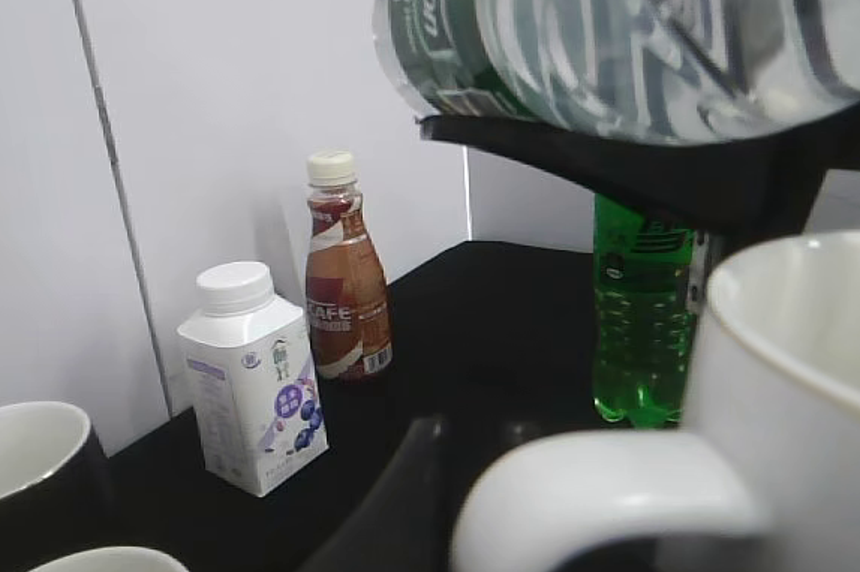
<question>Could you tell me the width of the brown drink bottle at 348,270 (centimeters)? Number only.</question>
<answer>5.2</answer>
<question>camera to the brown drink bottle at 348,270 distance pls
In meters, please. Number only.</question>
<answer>0.509</answer>
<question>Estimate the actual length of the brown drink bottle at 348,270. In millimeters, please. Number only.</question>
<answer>160</answer>
